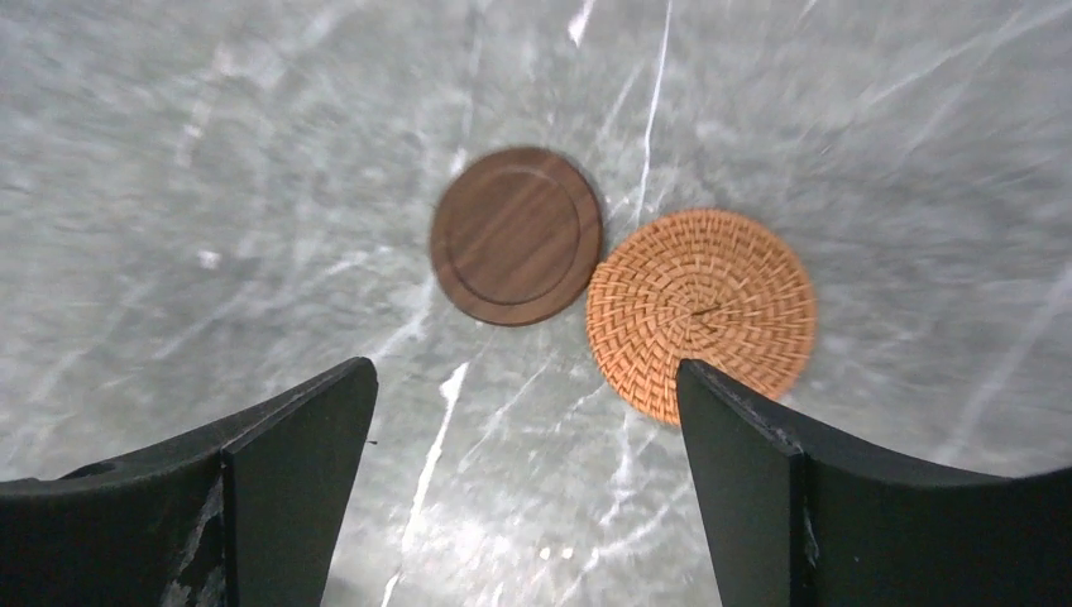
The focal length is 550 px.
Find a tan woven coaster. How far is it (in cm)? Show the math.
Pixel: (702, 294)
Endpoints: (589, 341), (809, 284)
Size in pixels = √((809 - 589)² + (341 - 284)²) = 227 px
Actual size ≈ 10.1 cm
Depth = focal length · actual size / size in pixels = 550 · 10.1 / 227 = 24.5 cm
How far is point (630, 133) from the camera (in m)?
0.269
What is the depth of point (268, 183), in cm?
32.3
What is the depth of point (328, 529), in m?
0.119
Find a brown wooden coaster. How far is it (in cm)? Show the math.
Pixel: (515, 245)
Endpoints: (516, 148), (516, 325)
Size in pixels = 325 - 148 = 177 px
Actual size ≈ 9.0 cm
Depth = focal length · actual size / size in pixels = 550 · 9.0 / 177 = 28.0 cm
